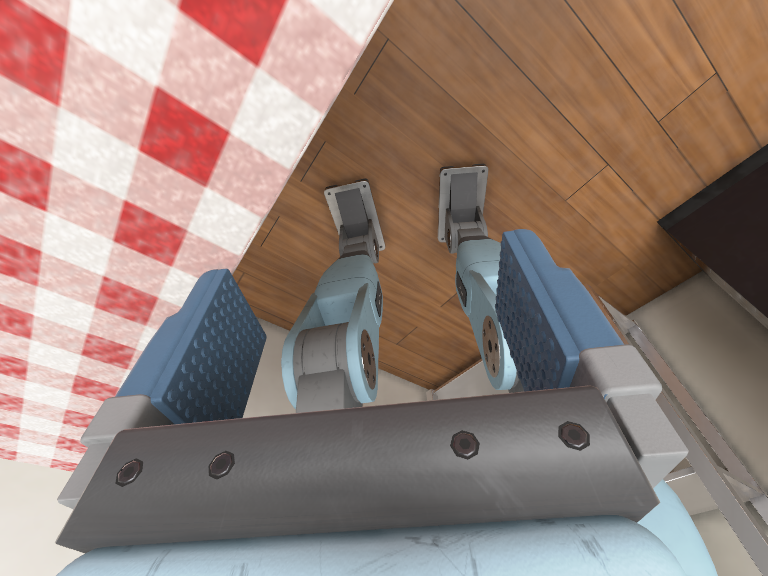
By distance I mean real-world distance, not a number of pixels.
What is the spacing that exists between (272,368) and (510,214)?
2.972 ft

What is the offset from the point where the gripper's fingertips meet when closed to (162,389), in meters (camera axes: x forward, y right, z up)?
(-0.045, -0.050, -0.024)

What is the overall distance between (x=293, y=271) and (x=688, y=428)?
1.102 m

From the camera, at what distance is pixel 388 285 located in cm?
118.6

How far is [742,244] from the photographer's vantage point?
83.7 cm

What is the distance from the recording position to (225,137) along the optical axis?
0.413 feet

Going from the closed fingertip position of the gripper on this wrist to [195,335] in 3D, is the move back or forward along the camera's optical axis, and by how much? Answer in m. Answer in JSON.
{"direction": "back", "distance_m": 0.031}

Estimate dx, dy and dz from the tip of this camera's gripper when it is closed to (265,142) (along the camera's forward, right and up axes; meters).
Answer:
(-0.004, -0.038, 0.054)

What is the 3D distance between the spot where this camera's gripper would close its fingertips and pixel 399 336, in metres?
1.248

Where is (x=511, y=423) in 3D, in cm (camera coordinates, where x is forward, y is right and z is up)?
(6.0, 2.2, -2.3)

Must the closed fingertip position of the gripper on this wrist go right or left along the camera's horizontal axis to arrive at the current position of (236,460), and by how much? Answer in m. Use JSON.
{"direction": "left", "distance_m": 0.021}

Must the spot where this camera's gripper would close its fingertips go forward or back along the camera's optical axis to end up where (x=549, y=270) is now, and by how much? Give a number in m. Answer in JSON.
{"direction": "back", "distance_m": 0.035}

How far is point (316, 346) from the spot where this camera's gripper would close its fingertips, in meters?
0.395

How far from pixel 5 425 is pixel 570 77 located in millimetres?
1048

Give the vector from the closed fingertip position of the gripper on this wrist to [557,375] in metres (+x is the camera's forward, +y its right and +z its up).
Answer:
(-0.049, 0.046, -0.020)

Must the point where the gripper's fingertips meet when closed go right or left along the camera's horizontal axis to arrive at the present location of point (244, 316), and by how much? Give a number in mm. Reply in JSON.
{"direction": "left", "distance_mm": 47}

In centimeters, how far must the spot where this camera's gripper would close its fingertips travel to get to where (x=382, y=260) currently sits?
98.7

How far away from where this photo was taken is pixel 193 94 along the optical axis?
0.117 meters

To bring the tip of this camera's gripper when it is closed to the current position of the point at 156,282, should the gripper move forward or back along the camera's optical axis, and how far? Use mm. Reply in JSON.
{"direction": "forward", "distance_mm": 39}

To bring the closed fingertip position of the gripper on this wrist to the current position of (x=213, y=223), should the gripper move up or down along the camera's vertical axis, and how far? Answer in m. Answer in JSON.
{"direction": "up", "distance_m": 0.028}
